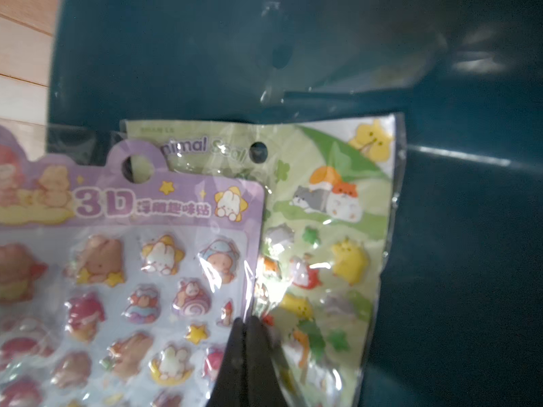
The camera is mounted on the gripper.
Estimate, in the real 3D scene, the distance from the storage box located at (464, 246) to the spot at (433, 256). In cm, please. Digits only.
0.7
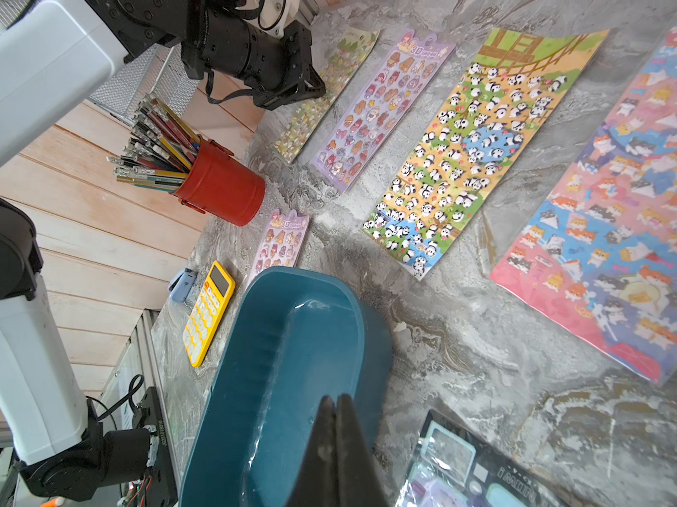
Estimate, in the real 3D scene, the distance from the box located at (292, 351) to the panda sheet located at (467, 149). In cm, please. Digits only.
26.5
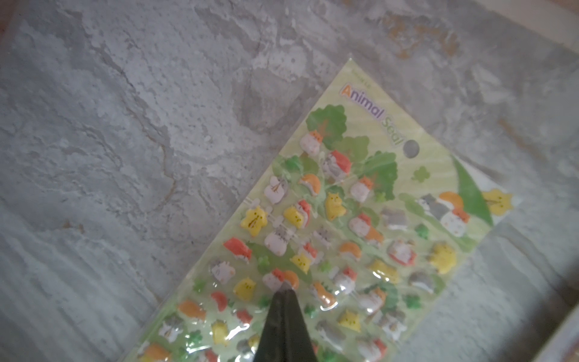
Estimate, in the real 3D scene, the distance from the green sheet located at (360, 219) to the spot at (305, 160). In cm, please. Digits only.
3.6
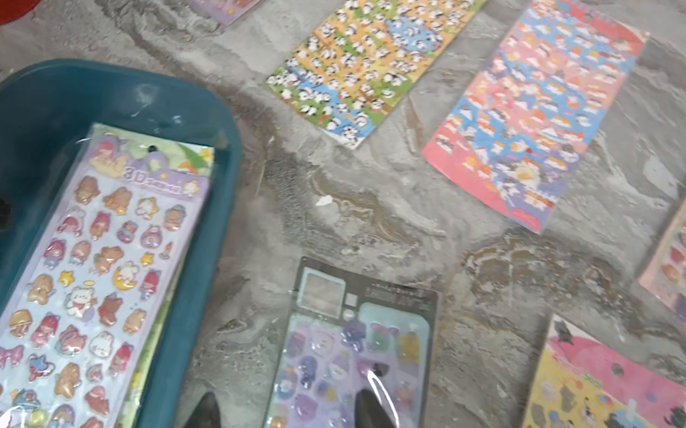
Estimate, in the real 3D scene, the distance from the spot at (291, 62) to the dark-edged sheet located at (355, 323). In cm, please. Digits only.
20.6
